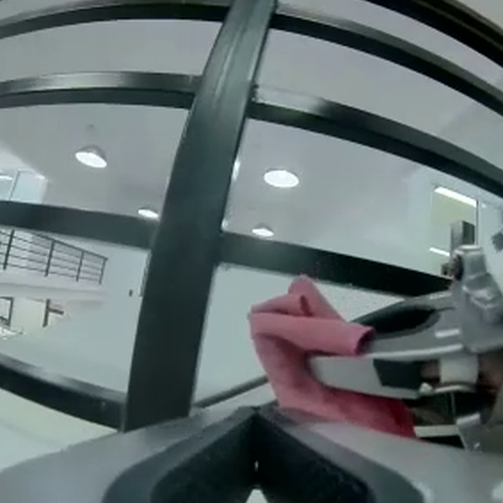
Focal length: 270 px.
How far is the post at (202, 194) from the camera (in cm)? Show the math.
Actual size ~ 5.6 cm
Endpoints: (168, 187), (226, 199)
Size in pixels = sqrt((226 - 168)**2 + (199 - 187)**2) = 59 px
Depth = focal length * actual size / size in pixels = 270 * 5.6 / 59 = 25.6 cm
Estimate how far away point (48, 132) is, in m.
3.56
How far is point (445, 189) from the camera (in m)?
2.96
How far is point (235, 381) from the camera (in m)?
1.59
